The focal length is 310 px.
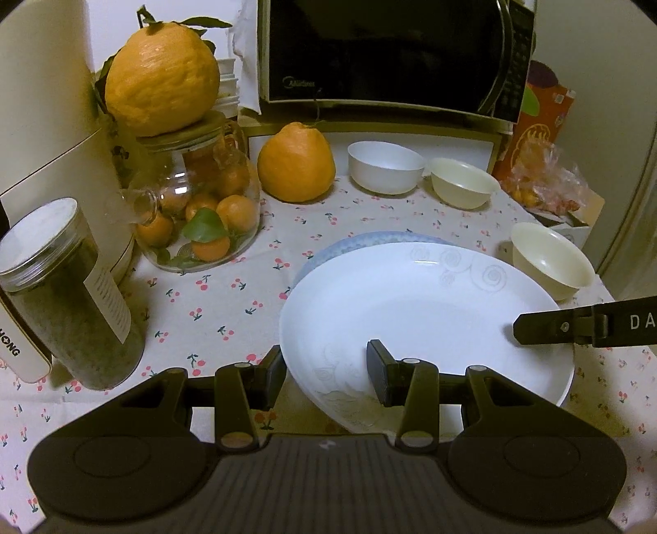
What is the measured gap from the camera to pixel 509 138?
580mm

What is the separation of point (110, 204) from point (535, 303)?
331 millimetres

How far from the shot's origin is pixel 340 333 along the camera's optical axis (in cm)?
17.0

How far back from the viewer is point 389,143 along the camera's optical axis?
44.8 cm

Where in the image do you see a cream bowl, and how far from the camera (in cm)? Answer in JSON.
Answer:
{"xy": [552, 262], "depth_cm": 29.5}

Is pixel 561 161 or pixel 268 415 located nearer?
pixel 268 415

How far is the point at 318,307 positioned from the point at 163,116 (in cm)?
17.4

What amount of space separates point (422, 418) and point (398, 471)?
1.9 cm

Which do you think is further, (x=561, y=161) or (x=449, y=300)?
(x=561, y=161)

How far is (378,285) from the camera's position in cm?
19.7

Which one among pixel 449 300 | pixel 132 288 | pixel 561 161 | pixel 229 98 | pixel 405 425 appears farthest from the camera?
pixel 561 161

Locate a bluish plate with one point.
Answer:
(370,242)

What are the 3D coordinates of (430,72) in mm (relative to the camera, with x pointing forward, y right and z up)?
(332, 144, 283)

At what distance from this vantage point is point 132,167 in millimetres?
288

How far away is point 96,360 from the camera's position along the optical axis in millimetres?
154

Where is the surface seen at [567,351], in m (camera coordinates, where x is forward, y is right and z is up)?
(0.122, 0.129, -0.039)

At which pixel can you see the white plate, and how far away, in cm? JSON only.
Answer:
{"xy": [411, 312], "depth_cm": 18.7}

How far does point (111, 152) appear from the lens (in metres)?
0.21

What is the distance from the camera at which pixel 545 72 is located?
361mm

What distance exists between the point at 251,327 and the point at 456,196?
12.35 inches
